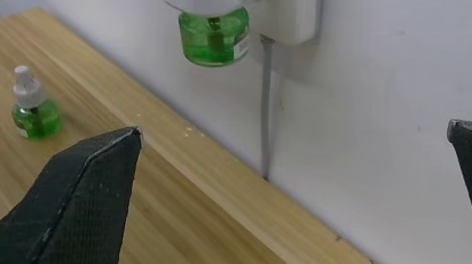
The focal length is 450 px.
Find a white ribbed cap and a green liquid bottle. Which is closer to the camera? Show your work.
White ribbed cap: pixel (31, 95), depth: about 44.3 cm
Green liquid bottle: pixel (214, 41), depth: about 25.6 cm
Comparison: 25.6 < 44.3
Closer to the camera: green liquid bottle
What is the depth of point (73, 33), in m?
0.608
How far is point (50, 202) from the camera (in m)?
0.067
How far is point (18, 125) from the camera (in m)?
0.459
